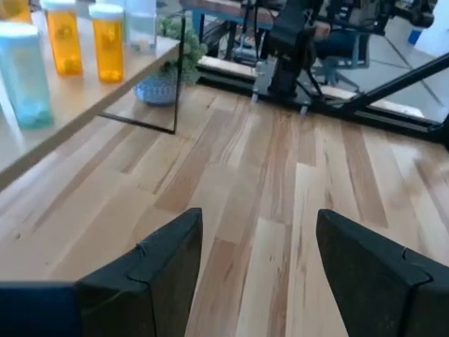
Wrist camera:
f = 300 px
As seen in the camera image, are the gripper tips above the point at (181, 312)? Yes.
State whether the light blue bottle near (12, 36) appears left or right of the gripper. It's left for the light blue bottle near (12, 36).
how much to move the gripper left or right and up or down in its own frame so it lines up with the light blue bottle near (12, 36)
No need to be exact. Go 0.14 m left and 0.07 m up.
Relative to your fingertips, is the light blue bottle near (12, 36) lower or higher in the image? In the image, the light blue bottle near (12, 36) appears higher than the fingertips.
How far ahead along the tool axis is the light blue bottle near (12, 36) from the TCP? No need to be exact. Approx. 0.09 m.
